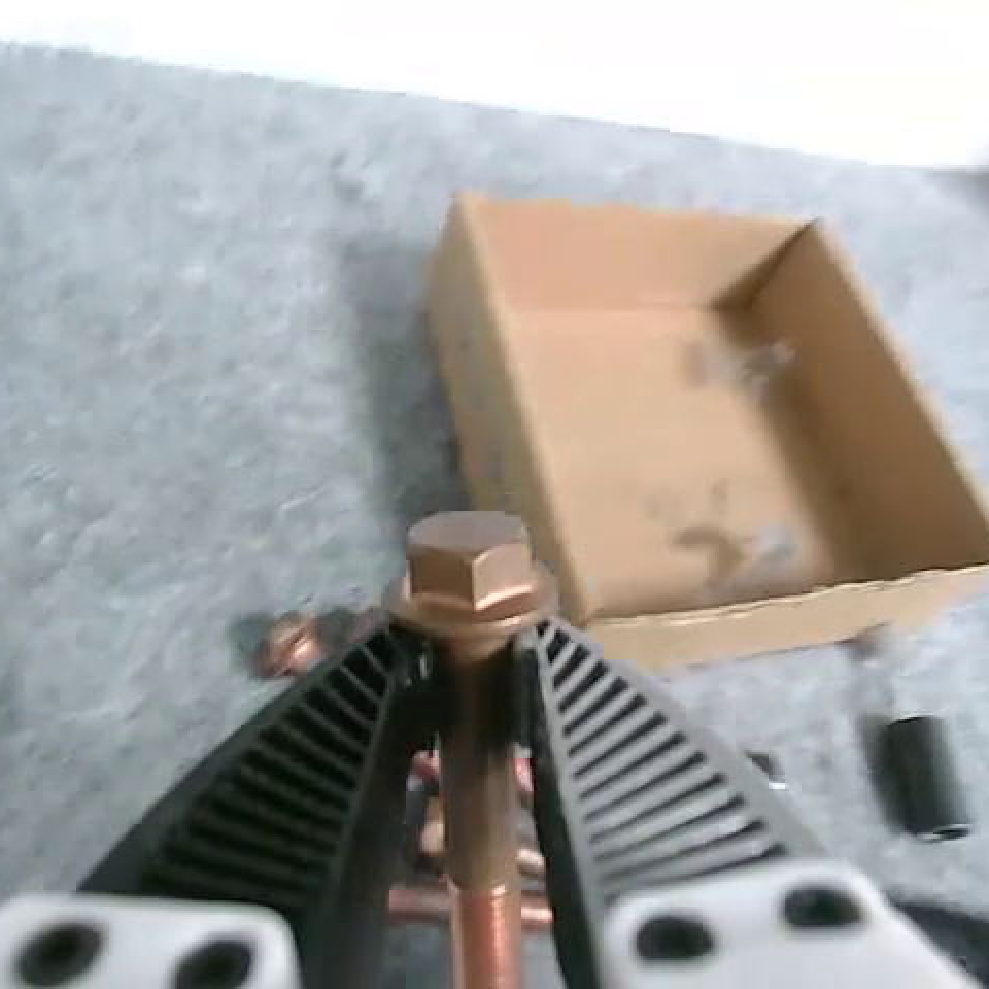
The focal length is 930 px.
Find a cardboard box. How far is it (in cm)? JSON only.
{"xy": [685, 396], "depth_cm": 36.4}
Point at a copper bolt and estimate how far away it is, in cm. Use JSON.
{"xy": [291, 648], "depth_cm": 25.1}
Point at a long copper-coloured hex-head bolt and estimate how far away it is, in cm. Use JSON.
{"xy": [474, 588], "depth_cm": 11.5}
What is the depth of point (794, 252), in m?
0.373
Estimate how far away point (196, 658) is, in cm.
25.3
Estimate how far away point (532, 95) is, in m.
0.432
